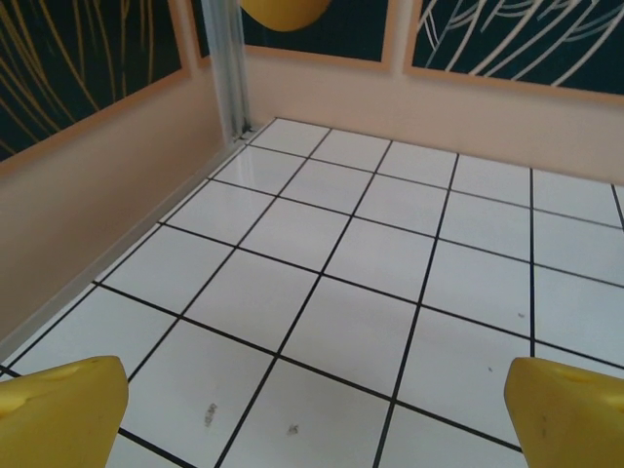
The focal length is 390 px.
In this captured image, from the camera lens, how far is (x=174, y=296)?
1.215 ft

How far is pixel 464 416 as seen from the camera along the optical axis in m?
0.286

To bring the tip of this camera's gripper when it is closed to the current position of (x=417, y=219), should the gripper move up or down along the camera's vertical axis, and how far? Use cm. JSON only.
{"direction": "up", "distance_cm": 5.4}

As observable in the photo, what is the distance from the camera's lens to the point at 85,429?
7.9 cm

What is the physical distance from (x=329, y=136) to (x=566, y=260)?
36.4 centimetres

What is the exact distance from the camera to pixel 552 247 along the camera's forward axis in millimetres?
421

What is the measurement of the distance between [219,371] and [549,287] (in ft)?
1.059

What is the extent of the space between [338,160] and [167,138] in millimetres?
241

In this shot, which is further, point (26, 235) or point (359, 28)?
point (359, 28)

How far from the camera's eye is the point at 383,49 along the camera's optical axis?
1.703ft

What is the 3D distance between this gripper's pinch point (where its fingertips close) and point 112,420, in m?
0.048

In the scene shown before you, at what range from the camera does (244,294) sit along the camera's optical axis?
372 mm

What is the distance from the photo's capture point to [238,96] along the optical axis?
628 mm

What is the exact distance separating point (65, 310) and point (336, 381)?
0.849ft

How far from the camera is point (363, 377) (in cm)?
30.9

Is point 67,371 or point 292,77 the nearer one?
point 67,371

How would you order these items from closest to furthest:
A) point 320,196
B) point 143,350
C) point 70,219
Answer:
point 143,350 < point 70,219 < point 320,196

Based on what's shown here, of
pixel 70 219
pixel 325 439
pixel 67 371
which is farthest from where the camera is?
pixel 70 219

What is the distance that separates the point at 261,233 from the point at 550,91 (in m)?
0.397

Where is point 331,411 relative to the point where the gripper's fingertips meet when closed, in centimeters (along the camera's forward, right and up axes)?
(19.6, 1.5, -9.8)

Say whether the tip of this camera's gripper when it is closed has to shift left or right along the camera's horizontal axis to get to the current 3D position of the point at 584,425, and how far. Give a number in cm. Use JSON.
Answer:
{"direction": "right", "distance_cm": 4.8}

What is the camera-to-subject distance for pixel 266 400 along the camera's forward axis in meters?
0.296

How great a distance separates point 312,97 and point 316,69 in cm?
4.3

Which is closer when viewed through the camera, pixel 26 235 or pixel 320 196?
pixel 26 235

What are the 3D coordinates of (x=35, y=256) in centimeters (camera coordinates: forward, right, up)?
(38.6, -27.8, -2.1)

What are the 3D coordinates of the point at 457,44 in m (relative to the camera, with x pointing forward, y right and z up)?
(0.482, 0.186, 0.242)

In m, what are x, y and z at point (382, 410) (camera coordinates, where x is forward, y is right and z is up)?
(0.289, 0.055, -0.132)
